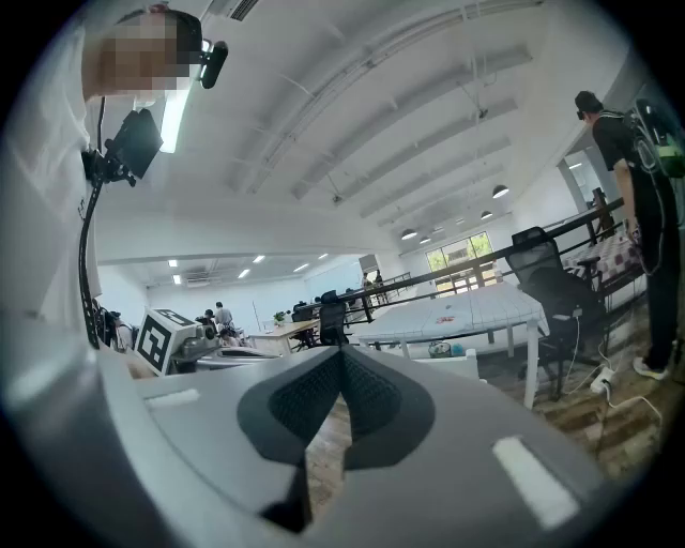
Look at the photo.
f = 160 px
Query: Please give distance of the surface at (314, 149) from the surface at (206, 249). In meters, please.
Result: ~2.552 meters
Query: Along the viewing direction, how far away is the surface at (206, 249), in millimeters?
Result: ~2115 millimeters
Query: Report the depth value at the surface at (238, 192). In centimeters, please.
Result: ~263.2 centimeters
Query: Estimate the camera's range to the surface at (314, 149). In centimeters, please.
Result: ~256.1 centimeters
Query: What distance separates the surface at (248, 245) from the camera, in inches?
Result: ~105.7 inches
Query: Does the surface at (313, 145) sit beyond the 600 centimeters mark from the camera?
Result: No
